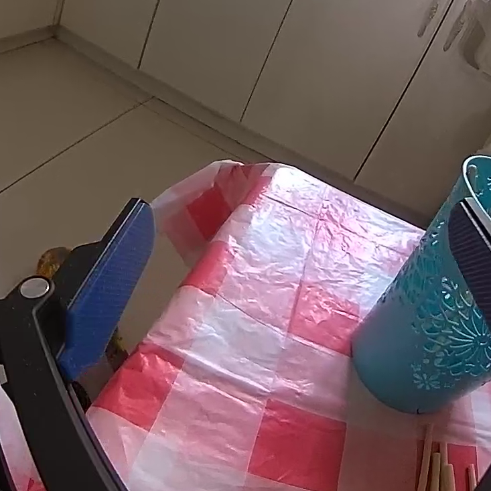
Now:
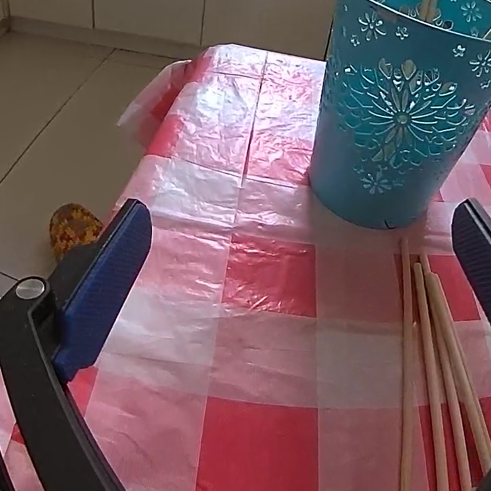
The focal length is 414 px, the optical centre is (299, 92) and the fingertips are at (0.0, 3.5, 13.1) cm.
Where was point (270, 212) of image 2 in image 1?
[309, 381]
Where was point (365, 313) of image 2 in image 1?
out of view
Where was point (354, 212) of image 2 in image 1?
[391, 396]
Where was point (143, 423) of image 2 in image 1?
out of view
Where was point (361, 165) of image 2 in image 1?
[420, 365]
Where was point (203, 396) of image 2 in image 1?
out of view
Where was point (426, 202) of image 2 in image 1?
[460, 397]
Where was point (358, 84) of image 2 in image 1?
[452, 300]
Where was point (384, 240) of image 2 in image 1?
[410, 425]
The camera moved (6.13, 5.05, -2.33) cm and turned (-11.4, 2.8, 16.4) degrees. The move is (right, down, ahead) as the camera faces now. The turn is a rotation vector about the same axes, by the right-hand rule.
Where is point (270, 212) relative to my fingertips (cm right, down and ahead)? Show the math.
In image 1: (309, 381)
Lens distortion: too large to triangulate
Depth by eye ≈ 27.9 cm
Right of the camera ≈ -2.0 cm
Down from the camera ≈ 8.4 cm
From the fingertips = (right, down, depth) − fingertips = (-2.0, 8.4, 27.9) − (0.0, 3.5, 13.1) = (-2.0, 4.9, 14.8) cm
Between the fingers? no
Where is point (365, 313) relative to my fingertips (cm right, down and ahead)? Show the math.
In image 1: out of view, so can't triangulate
Depth by eye ≈ 22.0 cm
Right of the camera ≈ 3.9 cm
Down from the camera ≈ 13.2 cm
From the fingertips = (right, down, depth) − fingertips = (3.9, 13.2, 22.0) − (0.0, 3.5, 13.1) = (3.9, 9.7, 8.9) cm
Between the fingers? no
